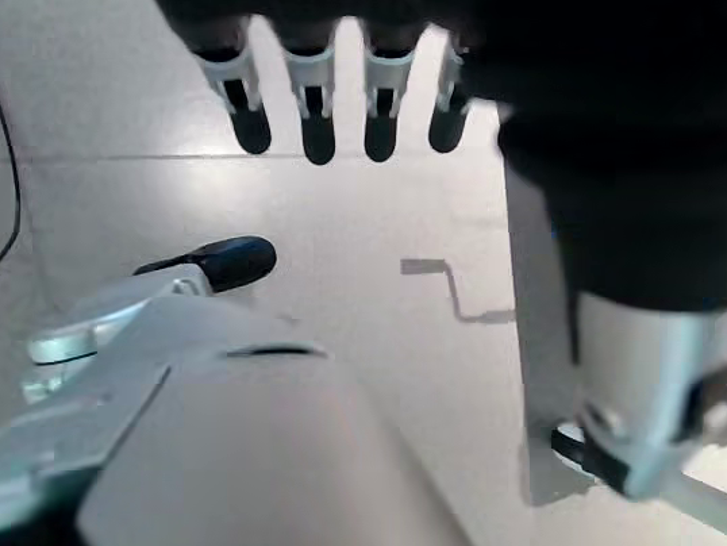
distance from camera to the spot at pixel <335, 419>: 11.7 centimeters
the spot at pixel <312, 215> camera range: 60.7 centimeters
viewer distance to the spot at pixel <296, 523>: 8.3 centimeters
the spot at pixel <127, 452> depth: 9.8 centimeters
the spot at pixel <499, 207> observed depth: 71.2 centimeters
